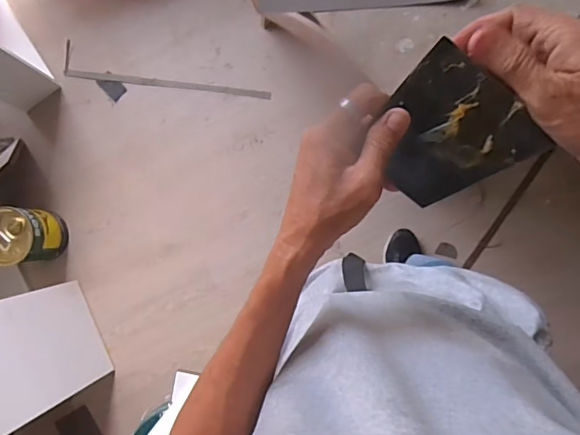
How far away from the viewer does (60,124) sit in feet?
4.972

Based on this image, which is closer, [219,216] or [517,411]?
[517,411]

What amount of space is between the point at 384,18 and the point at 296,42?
2.120 ft

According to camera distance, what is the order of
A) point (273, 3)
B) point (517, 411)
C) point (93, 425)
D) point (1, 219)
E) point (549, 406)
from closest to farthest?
1. point (517, 411)
2. point (549, 406)
3. point (273, 3)
4. point (1, 219)
5. point (93, 425)

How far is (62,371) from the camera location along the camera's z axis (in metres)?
1.226

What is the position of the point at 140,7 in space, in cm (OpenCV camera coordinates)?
(-50.0, -69.9, 153.4)

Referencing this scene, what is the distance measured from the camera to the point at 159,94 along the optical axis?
1.477 metres

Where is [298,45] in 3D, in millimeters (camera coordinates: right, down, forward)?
(24, -542, 1486)

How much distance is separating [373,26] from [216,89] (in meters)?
0.711

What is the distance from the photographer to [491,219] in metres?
1.428

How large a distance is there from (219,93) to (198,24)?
0.242 metres

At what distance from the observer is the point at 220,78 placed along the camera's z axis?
4.867ft

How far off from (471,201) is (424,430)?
128.6 centimetres

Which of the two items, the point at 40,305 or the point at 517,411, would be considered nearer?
the point at 517,411

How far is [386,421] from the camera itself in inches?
9.71

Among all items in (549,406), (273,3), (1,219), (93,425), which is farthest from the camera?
(93,425)

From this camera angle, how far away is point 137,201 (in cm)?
146.8

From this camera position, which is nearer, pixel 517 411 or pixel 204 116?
pixel 517 411

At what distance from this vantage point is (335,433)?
10.48 inches

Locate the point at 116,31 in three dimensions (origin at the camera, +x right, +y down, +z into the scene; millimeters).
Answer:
(-576, -618, 1525)

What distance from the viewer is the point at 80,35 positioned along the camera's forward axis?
1533mm

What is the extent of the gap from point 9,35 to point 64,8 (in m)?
0.211

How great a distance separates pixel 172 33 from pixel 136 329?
3.144 feet
